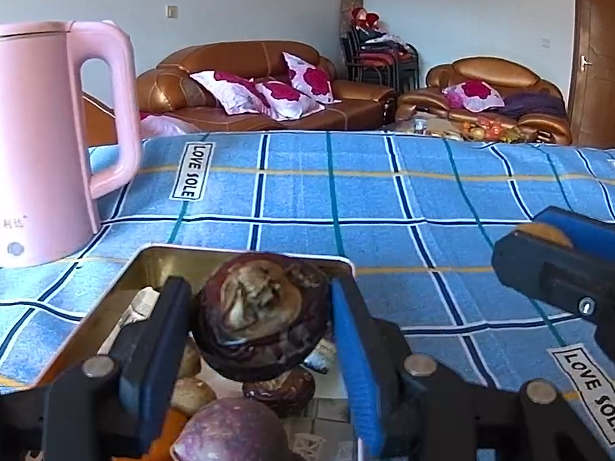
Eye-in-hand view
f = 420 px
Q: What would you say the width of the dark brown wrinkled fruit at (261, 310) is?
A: approximately 3.6 cm
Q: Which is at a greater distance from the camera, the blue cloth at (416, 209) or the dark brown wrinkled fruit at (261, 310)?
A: the blue cloth
